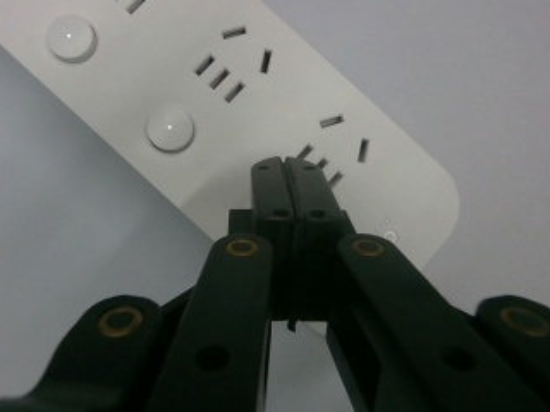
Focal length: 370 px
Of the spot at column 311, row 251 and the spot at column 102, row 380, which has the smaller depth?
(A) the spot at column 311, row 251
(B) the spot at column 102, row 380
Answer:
(B) the spot at column 102, row 380
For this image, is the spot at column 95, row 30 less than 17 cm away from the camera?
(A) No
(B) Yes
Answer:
(B) Yes
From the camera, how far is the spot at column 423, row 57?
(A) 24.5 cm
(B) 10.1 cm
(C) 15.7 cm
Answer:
(C) 15.7 cm
